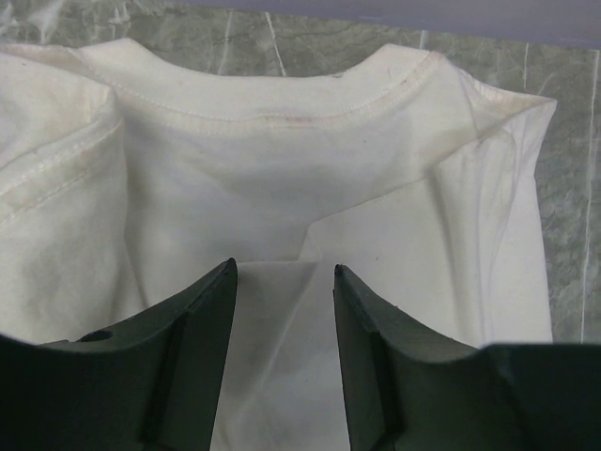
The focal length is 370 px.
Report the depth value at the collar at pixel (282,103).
0.176 m

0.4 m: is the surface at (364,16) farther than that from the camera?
no

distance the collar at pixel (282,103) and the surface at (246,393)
0.134 m

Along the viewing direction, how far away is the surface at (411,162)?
0.198 m

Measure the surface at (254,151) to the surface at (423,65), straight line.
0.104 m

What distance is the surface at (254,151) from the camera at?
0.170 m

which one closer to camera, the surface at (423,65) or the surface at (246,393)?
the surface at (246,393)

